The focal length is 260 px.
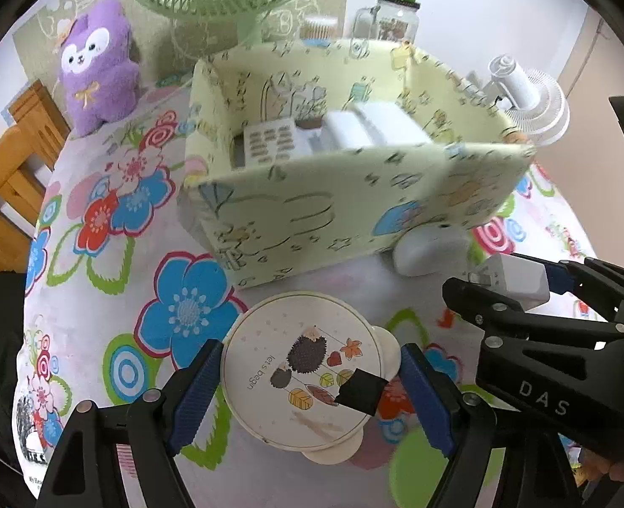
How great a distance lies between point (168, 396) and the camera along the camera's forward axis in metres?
0.066

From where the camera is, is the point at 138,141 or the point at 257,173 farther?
the point at 138,141

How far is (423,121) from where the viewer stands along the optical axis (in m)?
0.199

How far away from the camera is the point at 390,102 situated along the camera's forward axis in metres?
0.215

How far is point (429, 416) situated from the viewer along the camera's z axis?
7.0cm

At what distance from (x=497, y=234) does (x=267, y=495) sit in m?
0.274

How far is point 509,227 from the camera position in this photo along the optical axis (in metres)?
0.201

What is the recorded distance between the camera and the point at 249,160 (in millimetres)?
177

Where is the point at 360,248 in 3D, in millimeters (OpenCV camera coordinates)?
(28, -3, 151)

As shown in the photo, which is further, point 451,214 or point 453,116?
point 453,116

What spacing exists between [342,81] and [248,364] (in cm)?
22.4

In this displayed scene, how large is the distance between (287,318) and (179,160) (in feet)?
0.647

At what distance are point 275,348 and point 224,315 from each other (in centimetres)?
6.2

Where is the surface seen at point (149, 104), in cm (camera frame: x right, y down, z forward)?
(-23.6, -22.6, 28.0)

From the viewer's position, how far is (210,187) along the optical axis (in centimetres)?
7.9

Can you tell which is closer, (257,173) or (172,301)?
(257,173)

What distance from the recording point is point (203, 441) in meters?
0.116

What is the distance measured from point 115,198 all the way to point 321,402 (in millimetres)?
252

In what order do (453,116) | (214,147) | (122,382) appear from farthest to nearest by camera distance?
1. (453,116)
2. (122,382)
3. (214,147)

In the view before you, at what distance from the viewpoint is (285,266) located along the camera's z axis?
144 millimetres

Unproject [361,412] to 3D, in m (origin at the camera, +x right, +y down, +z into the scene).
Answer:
(0.021, 0.066, 0.092)

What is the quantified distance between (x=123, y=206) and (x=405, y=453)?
29.5 cm

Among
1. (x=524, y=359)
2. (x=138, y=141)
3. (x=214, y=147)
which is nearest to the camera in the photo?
(x=524, y=359)
